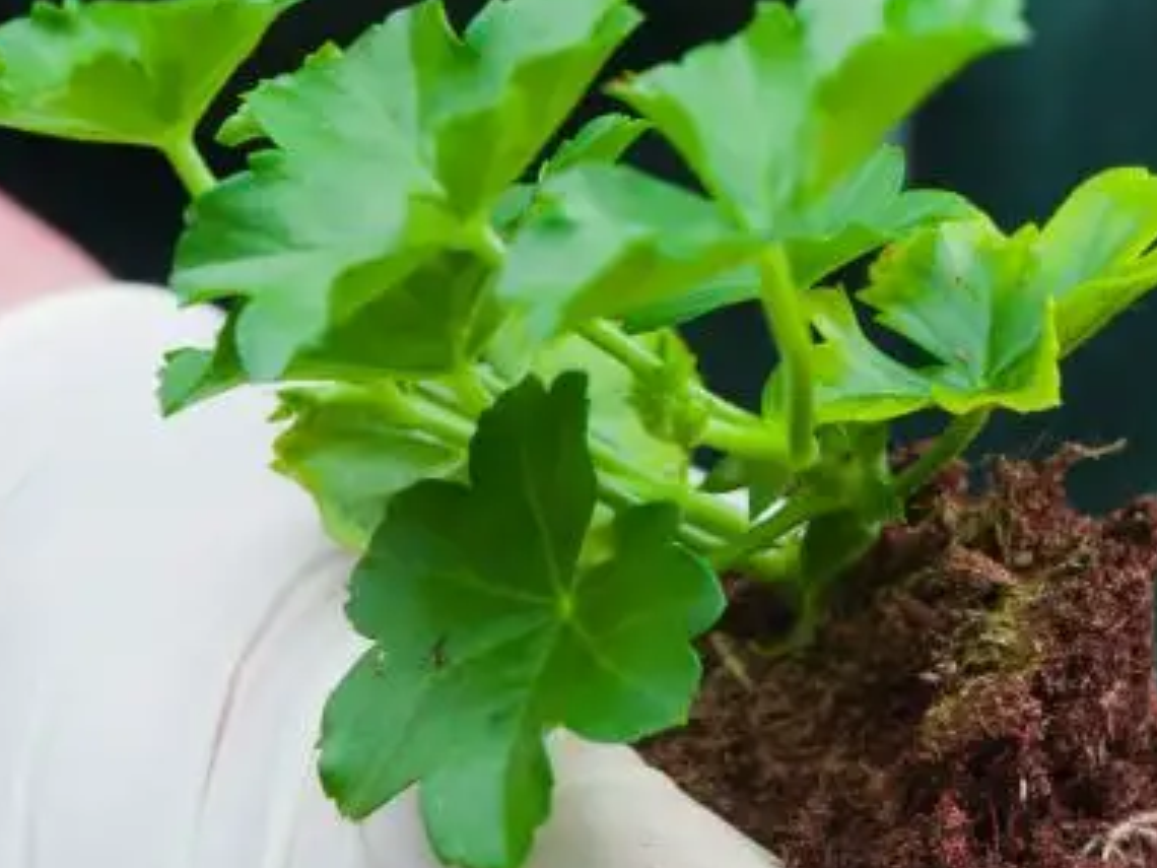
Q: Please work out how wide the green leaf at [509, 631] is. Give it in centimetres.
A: About 4.4cm
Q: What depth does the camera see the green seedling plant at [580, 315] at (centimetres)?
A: About 34.7cm
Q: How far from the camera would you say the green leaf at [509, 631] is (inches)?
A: About 14.7in
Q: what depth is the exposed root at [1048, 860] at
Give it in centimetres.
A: About 38.9cm
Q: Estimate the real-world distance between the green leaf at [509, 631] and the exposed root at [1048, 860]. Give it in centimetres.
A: About 5.7cm
